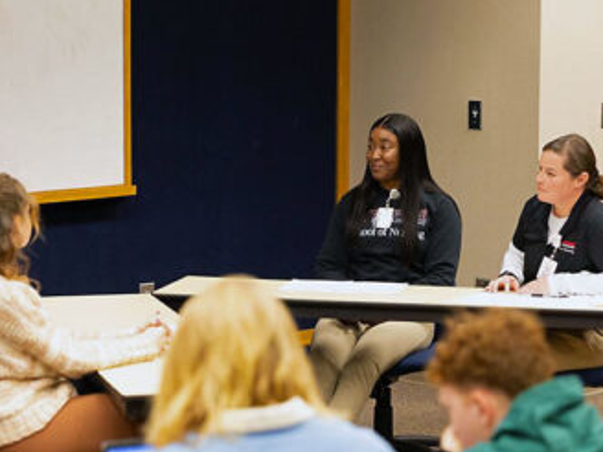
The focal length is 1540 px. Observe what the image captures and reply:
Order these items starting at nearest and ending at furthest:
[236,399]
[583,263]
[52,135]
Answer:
1. [236,399]
2. [583,263]
3. [52,135]

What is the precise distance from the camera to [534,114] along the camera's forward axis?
6.38 metres

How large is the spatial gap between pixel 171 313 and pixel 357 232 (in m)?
0.98

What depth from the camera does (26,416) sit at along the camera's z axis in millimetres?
3960

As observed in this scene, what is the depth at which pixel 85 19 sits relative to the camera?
627 centimetres

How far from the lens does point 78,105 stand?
6.29 metres

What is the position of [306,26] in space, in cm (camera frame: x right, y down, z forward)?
(2, -92, 711)

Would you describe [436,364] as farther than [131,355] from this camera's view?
No

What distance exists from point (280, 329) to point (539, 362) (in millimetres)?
455

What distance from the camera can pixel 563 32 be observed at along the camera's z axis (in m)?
6.41

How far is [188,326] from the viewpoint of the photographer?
2.37 m

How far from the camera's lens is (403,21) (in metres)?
6.98

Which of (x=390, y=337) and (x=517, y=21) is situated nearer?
(x=390, y=337)

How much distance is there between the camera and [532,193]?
6.43 metres

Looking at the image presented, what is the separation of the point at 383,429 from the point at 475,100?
1826 millimetres

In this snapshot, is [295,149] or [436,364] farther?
[295,149]

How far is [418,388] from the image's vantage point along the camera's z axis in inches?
266

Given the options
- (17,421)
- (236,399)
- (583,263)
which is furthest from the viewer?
(583,263)

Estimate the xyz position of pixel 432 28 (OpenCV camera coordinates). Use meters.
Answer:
(0.59, -0.88, 6.85)

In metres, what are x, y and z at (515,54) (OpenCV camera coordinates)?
(0.90, -0.72, 6.46)

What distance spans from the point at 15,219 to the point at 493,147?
3.09m

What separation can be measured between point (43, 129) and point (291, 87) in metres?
1.37

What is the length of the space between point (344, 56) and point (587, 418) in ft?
16.1
